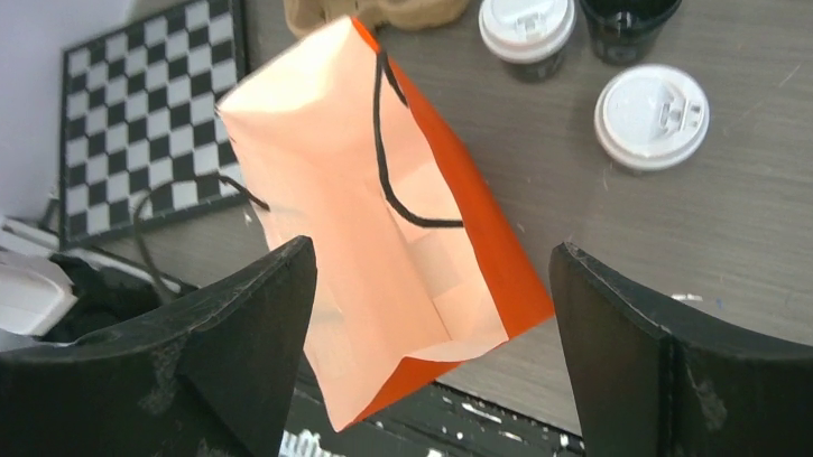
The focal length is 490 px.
How far across, left or right, is the orange paper bag at (x=357, y=162) from the jaws in cm? Answer in JSON. Count left as positive.
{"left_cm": 7.3}
Along the tool's pointing axis, how far past the tip is the orange paper bag at (x=357, y=162) in cm? Answer in JSON.
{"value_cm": 22.3}
